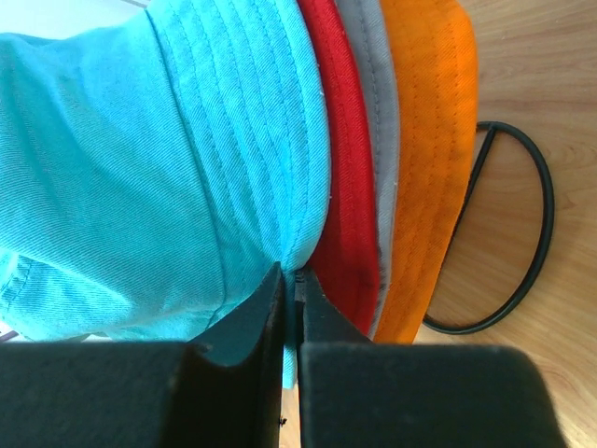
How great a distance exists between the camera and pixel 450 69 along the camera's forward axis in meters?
0.133

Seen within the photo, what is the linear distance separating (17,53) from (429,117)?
0.145 metres

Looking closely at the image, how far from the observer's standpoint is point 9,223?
0.130m

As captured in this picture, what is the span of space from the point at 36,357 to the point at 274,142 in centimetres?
10.4

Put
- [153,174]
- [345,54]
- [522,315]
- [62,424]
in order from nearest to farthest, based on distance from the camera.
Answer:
[62,424], [345,54], [153,174], [522,315]

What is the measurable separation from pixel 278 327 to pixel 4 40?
13.9cm

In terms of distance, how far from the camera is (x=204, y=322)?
6.35 inches

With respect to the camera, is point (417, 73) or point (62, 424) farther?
point (417, 73)

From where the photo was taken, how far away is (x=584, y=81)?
202 mm

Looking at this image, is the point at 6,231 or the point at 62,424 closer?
the point at 62,424

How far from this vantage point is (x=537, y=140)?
0.733ft

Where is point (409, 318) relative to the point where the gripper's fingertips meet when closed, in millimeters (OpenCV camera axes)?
(43, 17, 1)

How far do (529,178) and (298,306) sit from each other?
0.609ft

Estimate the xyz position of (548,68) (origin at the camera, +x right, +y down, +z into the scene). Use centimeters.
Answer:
(14.5, -9.0, 22.6)

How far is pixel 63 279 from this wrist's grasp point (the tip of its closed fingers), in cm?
8.7

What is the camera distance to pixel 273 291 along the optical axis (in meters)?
0.113

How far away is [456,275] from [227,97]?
198 millimetres

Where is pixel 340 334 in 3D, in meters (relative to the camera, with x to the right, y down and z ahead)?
(0.009, 0.023, 0.083)

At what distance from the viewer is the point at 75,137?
139 millimetres

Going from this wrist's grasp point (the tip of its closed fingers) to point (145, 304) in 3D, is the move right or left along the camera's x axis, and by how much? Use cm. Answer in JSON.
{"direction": "left", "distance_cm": 5.4}

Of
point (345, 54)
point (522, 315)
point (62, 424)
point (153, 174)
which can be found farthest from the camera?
point (522, 315)

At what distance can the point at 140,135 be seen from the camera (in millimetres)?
140

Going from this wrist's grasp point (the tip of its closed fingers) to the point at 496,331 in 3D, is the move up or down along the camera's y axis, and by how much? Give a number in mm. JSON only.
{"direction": "down", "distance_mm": 43}

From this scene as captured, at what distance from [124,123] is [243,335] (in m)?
0.095

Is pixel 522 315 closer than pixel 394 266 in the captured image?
No

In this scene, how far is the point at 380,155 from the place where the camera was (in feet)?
0.414

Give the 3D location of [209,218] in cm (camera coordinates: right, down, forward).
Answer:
(-3.1, -0.2, 14.2)
